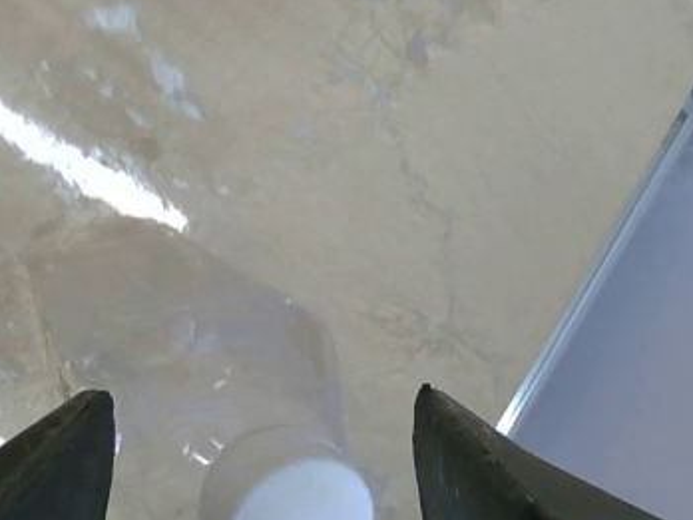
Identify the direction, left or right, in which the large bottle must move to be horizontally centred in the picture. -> right
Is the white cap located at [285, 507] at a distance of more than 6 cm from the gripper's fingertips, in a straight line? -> no
